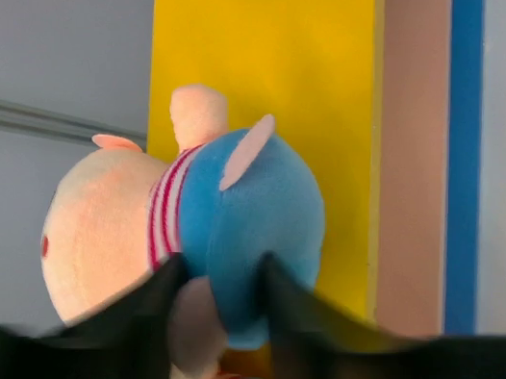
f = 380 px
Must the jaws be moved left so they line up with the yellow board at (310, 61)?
nope

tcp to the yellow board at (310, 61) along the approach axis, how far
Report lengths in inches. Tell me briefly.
Looks like 5 inches.

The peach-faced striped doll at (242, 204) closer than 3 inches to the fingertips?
yep

